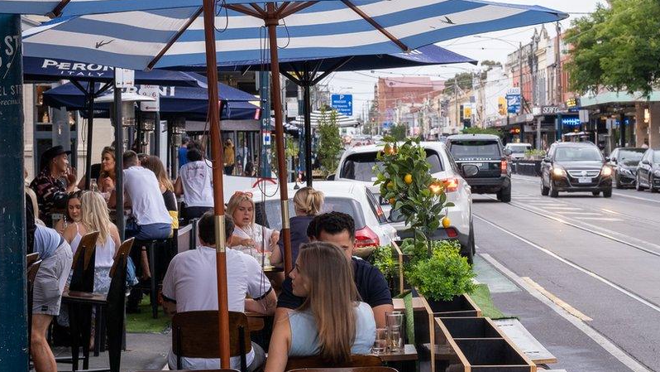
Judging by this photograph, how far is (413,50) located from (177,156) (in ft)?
81.8

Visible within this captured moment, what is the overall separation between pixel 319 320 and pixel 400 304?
2026 mm

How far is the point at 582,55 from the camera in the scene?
175 ft

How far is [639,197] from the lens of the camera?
116 ft

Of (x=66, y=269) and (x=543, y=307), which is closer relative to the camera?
(x=66, y=269)

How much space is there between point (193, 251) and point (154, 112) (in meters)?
12.2

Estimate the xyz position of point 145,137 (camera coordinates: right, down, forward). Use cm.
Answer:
(-524, -137, 3071)

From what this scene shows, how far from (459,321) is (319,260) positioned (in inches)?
36.0

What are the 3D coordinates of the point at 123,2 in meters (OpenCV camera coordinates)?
(-1.14, -1.01, 5.94)

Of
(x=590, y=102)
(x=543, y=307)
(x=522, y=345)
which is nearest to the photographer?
(x=522, y=345)

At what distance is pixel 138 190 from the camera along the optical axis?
38.2 ft

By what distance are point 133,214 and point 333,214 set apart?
5.10 meters

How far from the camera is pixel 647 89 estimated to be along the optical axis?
168 feet

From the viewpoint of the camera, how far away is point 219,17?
772 cm

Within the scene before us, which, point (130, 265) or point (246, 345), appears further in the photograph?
point (130, 265)

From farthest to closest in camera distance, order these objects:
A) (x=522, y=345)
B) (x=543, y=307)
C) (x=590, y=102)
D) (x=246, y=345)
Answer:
(x=590, y=102) > (x=543, y=307) > (x=522, y=345) > (x=246, y=345)

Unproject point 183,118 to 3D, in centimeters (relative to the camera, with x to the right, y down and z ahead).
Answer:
(-325, -150, 2392)

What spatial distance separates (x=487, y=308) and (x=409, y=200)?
4.10 ft

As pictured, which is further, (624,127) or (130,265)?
(624,127)

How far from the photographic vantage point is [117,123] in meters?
9.75

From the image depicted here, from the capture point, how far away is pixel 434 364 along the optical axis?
512cm

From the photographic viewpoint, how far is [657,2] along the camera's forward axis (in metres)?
49.9

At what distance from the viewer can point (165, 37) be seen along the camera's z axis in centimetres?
775
